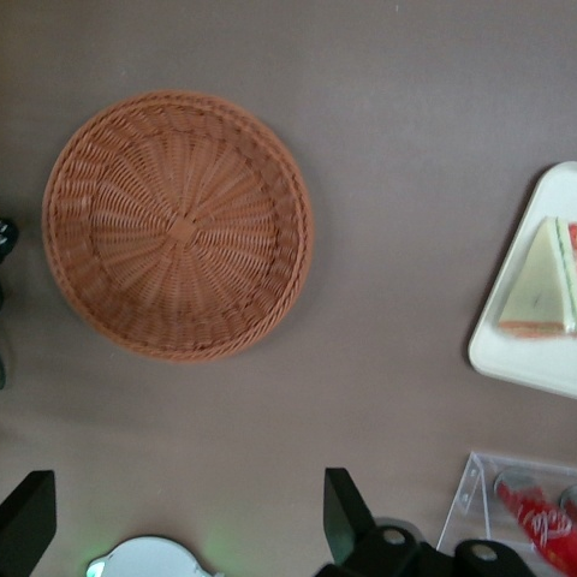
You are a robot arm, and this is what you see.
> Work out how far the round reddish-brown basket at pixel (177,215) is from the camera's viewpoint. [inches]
21.0 in
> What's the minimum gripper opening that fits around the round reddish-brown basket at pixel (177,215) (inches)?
11.3 in
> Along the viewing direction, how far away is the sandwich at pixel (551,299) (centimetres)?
48.3 cm
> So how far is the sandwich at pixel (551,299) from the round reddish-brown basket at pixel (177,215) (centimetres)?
41.2 cm
